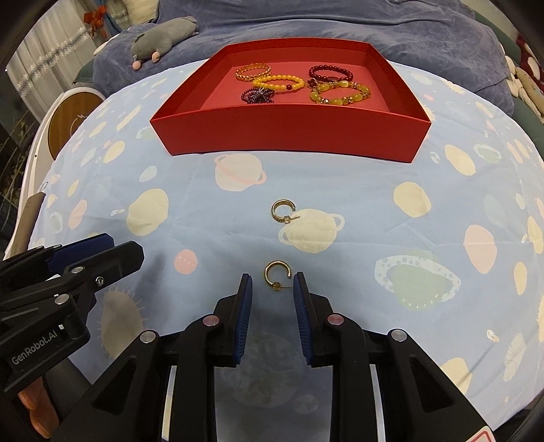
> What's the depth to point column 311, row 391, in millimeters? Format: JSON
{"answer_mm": 97}
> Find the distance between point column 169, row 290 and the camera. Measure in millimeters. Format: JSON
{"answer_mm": 136}
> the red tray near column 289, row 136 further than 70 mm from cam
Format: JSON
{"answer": true}
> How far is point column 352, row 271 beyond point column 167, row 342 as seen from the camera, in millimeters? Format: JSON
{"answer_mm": 57}
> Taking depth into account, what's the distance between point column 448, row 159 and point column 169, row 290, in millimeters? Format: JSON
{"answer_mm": 286}
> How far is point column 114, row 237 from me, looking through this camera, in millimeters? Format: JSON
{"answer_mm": 164}
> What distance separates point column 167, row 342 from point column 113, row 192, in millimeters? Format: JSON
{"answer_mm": 209}
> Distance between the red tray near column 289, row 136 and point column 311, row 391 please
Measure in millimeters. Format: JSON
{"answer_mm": 183}
